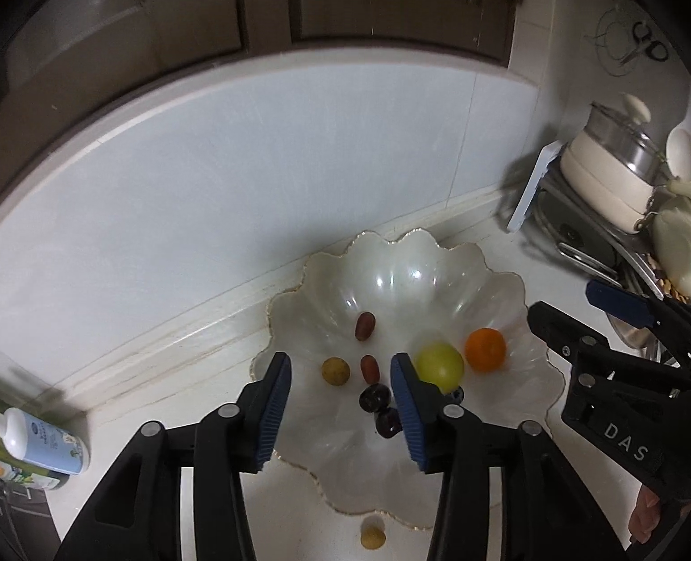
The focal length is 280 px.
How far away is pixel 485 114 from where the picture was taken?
25.6cm

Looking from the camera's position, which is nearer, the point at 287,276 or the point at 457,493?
the point at 457,493

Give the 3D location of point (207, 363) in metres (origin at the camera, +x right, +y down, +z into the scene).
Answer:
(-0.153, 0.091, 0.268)

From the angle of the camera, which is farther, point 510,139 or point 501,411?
point 510,139

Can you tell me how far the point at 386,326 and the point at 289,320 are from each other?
0.351 ft

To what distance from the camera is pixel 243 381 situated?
257 millimetres

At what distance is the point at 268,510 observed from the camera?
0.581 ft

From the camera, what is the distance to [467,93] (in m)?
0.220

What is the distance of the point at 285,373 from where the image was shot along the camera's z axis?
10.5 cm

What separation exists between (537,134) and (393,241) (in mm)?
359

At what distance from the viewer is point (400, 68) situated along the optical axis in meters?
0.172

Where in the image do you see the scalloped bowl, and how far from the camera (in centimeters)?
(500, 294), 26.4 centimeters

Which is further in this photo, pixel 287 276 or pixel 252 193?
pixel 287 276

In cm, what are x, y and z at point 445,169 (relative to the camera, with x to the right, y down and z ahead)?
(12.0, -13.4, 29.7)

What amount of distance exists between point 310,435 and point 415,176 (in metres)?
0.274

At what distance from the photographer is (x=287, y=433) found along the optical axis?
7.07 inches

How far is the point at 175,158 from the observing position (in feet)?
0.462

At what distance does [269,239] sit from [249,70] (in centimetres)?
14.7
